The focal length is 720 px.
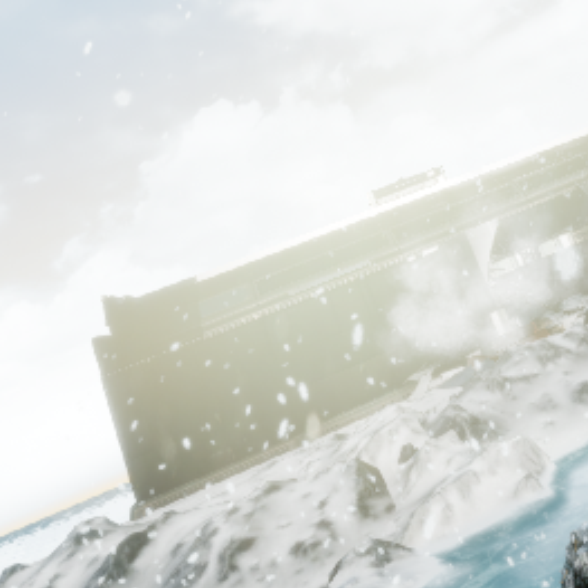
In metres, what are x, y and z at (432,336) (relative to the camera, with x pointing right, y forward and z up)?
(3.29, 16.92, -0.92)

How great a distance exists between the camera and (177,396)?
1709 centimetres

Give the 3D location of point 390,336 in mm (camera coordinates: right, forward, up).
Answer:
(2298, 16964, -895)

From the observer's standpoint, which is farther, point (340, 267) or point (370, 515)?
point (340, 267)

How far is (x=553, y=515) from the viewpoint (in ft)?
29.5

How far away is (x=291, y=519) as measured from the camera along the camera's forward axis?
10980 millimetres

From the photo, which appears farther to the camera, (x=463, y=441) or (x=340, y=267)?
(x=340, y=267)

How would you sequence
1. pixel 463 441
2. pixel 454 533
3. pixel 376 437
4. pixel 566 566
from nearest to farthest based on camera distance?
1. pixel 566 566
2. pixel 454 533
3. pixel 463 441
4. pixel 376 437

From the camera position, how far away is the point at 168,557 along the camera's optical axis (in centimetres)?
1191

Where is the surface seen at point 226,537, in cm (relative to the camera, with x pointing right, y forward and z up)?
(-80, 1104, -320)

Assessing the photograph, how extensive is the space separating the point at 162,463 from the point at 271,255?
5873 mm

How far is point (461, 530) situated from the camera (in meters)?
9.36

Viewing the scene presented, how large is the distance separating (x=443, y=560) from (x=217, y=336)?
9085mm

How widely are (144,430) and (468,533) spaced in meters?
9.36

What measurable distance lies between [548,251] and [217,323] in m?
13.5

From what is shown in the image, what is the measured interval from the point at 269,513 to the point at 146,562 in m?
2.10

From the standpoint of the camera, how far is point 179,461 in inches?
669

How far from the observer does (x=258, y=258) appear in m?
20.4

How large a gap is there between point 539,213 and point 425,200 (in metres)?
6.65

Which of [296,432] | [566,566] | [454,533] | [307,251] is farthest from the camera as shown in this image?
[307,251]

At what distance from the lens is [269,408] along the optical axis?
1699 centimetres

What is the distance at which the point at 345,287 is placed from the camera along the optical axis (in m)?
17.1

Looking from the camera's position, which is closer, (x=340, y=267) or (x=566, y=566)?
(x=566, y=566)
